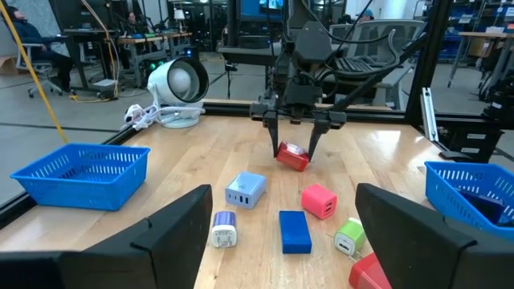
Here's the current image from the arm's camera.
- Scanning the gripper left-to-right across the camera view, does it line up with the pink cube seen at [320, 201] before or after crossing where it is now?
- After.
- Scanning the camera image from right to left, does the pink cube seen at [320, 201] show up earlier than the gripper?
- Yes.
